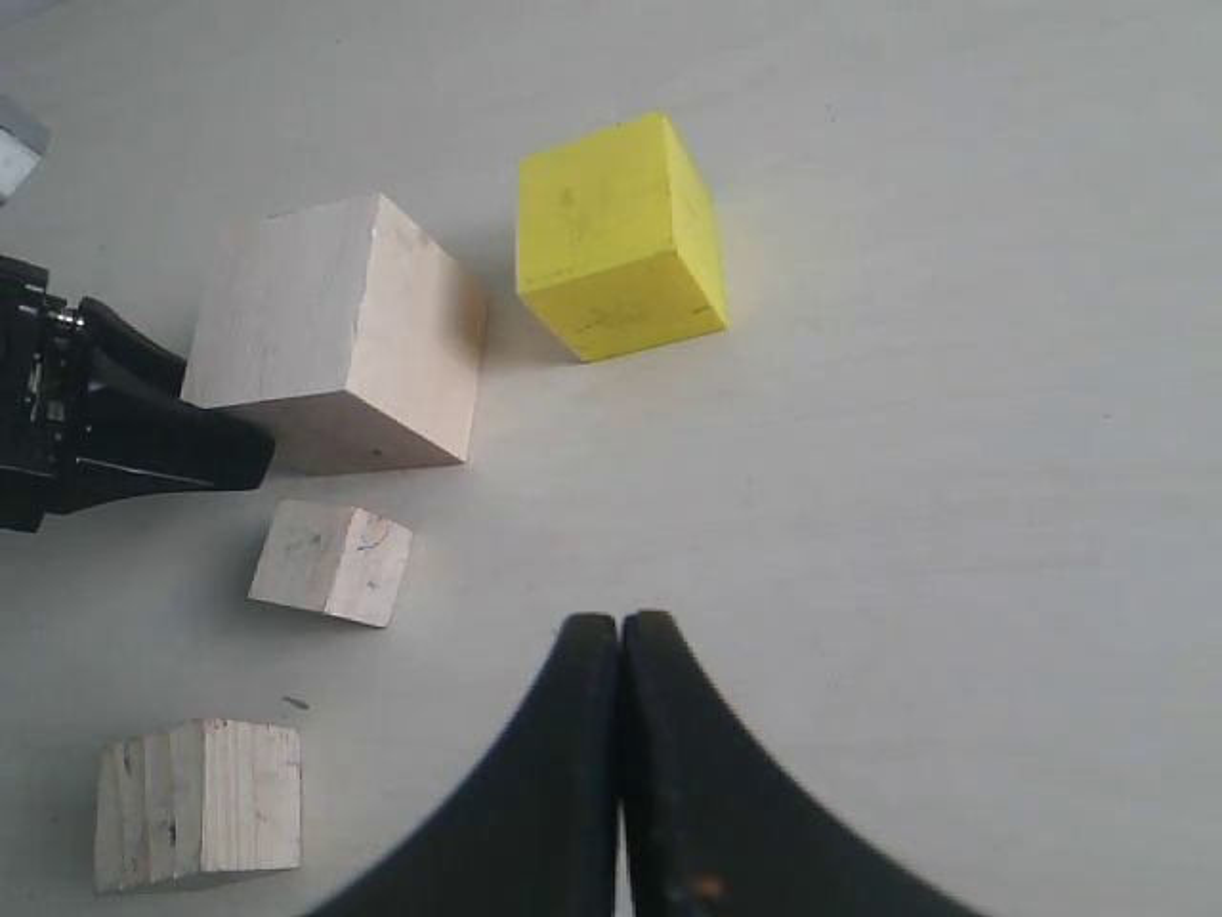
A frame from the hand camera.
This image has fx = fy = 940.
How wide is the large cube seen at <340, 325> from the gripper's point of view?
10.8 centimeters wide.
